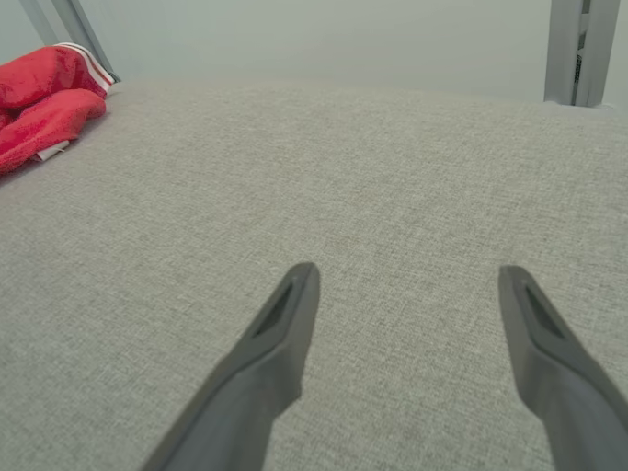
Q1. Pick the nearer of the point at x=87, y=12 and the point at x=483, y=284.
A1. the point at x=483, y=284

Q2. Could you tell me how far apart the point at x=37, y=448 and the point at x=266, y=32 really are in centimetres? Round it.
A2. approx. 74 centimeters

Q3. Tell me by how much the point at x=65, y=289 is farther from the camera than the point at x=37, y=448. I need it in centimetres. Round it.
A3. approx. 7 centimeters

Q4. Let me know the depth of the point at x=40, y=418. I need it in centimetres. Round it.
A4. approx. 20 centimeters

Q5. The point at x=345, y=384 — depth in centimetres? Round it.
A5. approx. 17 centimeters

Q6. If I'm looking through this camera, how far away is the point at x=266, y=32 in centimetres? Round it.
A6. approx. 79 centimeters

